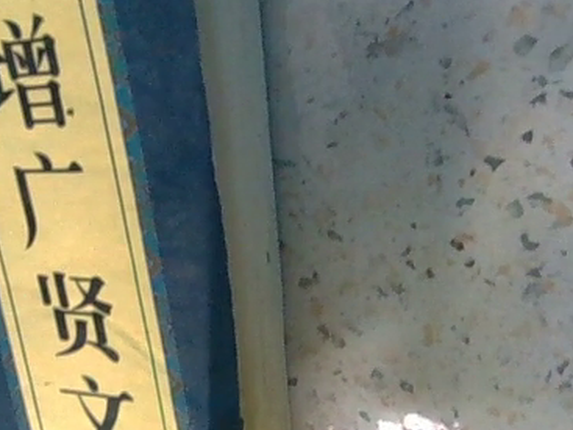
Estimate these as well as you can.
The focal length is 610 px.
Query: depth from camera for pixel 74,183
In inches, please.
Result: 3.5 in
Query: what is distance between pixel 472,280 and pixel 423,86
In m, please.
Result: 0.031 m
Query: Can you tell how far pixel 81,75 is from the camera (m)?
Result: 0.084 m
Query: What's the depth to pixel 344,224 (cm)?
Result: 9.8 cm
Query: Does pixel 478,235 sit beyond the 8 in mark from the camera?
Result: no
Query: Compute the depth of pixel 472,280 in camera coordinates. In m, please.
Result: 0.096 m
